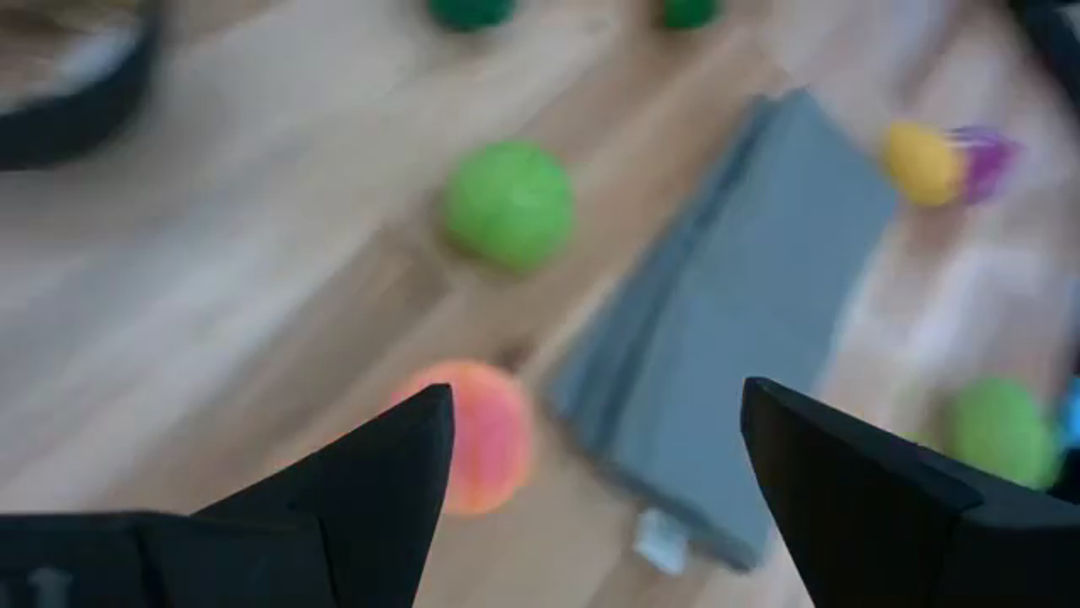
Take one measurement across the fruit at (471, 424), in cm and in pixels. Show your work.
Actual size: about 5.1 cm
Edge pixels: (442, 362), (508, 499)
Size in pixels = sqrt((508 - 442)^2 + (499 - 362)^2) = 152 px
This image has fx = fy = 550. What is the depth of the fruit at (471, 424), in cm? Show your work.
Distance from the camera = focal length * actual size / size in pixels = 550 * 5.1 / 152 = 18.5 cm
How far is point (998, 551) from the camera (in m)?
0.05
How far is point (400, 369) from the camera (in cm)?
21.3
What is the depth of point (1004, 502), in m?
0.06
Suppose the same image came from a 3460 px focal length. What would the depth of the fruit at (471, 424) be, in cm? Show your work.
Distance from the camera = focal length * actual size / size in pixels = 3460 * 5.1 / 152 = 116.1 cm
